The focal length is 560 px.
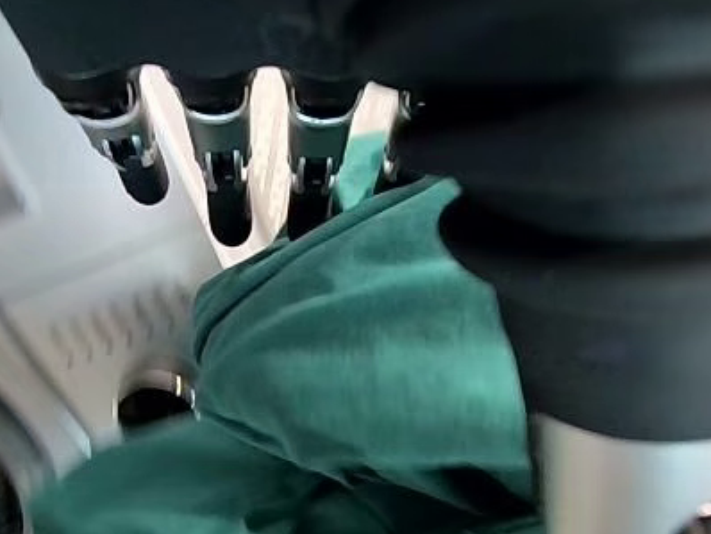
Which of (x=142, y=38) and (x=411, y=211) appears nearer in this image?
(x=142, y=38)

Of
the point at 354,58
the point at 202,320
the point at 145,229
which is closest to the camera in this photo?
the point at 354,58

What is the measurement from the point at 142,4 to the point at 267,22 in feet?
0.053

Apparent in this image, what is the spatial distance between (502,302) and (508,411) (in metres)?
0.072

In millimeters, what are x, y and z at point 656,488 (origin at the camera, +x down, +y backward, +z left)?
(27, -68, -36)

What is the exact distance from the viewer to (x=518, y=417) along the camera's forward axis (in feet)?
0.424

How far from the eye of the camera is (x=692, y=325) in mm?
57

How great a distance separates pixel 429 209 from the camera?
0.151 m

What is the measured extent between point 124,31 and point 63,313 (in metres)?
0.272

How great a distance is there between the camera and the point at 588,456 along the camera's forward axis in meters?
0.070

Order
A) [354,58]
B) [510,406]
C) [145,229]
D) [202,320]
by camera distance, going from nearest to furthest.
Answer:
1. [354,58]
2. [510,406]
3. [202,320]
4. [145,229]

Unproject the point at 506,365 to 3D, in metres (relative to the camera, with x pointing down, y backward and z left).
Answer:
(0.024, -0.134, -0.035)

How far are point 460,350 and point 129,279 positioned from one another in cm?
22.5

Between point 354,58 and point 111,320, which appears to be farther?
point 111,320

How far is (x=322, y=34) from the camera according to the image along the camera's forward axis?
7.0 centimetres

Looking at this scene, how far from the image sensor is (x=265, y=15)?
0.070m

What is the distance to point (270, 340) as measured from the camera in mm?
153

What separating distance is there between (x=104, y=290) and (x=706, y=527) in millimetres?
299

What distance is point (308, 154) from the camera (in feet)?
0.523

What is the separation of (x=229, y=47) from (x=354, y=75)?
18 mm

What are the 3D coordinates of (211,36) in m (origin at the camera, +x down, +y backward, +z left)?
(-0.030, -0.077, 0.019)

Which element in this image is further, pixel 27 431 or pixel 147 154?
pixel 27 431

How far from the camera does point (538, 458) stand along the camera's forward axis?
0.257 feet
